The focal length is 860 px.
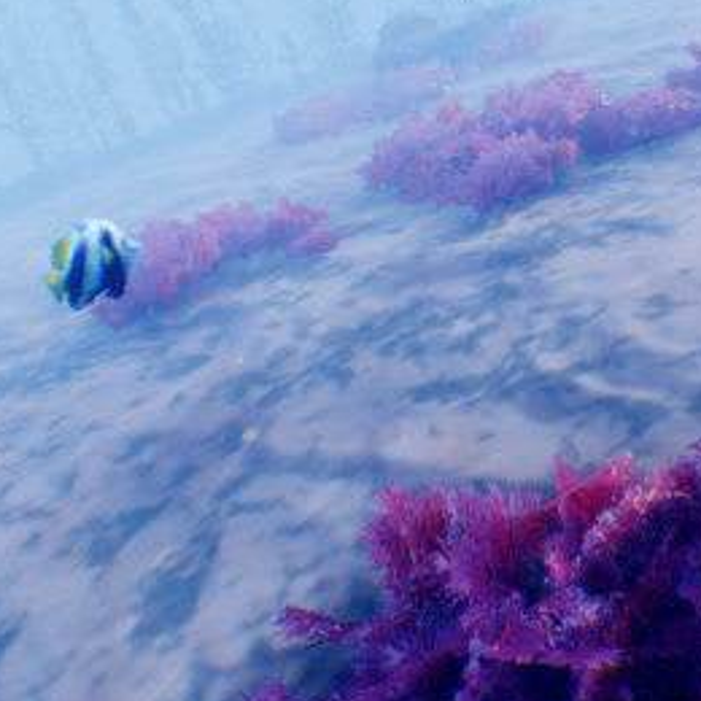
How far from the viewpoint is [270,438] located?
217 inches

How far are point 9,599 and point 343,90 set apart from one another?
17.3 meters

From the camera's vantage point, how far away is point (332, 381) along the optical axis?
19.0 feet

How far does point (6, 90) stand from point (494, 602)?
32.9m

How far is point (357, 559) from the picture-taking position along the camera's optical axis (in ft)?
13.8

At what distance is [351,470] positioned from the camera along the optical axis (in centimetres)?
478

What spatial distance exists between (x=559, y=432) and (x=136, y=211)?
1440 centimetres

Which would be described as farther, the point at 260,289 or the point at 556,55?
the point at 556,55

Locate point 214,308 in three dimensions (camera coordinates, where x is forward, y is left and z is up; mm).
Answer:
(8496, 1212, 461)

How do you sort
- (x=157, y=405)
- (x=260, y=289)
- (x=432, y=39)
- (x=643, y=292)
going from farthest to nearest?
(x=432, y=39)
(x=260, y=289)
(x=157, y=405)
(x=643, y=292)

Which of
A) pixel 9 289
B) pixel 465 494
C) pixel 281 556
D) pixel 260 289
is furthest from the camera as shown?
pixel 9 289

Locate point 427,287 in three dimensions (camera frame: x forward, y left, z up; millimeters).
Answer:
(6594, -600, 502)

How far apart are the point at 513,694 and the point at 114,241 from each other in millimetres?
3500

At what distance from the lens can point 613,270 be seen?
17.7 ft

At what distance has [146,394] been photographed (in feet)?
23.1

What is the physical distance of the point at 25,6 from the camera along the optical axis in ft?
263

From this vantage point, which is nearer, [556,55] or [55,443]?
[55,443]

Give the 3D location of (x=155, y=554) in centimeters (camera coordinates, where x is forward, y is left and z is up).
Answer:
(503, 95, -97)

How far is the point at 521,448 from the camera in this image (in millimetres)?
4188

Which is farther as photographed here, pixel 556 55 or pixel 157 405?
pixel 556 55

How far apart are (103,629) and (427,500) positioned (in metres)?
1.85

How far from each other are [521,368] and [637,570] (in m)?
1.79

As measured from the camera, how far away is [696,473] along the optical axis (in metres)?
2.99
